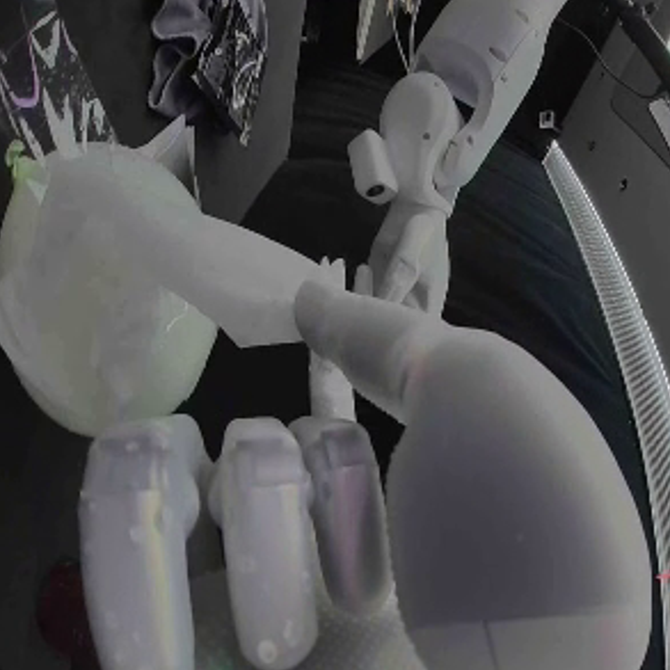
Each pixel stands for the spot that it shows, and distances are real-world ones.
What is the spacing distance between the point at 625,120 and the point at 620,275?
957 millimetres

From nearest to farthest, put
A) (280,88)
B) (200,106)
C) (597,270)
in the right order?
(200,106) → (280,88) → (597,270)

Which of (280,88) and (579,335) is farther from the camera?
(579,335)

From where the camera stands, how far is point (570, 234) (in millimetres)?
1763

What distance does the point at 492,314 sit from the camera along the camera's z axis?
1116mm

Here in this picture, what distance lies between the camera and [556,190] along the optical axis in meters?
2.084

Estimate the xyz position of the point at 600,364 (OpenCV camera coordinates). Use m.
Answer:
(1.302, 0.076, 1.155)

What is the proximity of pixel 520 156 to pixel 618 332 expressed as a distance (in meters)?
1.582

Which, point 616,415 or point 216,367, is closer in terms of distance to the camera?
point 216,367

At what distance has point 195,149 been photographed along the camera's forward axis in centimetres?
37.5

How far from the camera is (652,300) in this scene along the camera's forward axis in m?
1.042

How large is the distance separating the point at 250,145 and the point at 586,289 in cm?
189.9

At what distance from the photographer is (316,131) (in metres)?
1.473

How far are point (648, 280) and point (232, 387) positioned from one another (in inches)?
77.00

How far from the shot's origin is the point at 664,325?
37.28 inches

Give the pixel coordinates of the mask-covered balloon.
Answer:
(90, 300)

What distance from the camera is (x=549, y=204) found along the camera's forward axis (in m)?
1.909

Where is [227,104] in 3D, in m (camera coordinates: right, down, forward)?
(-0.145, -0.241, 0.360)
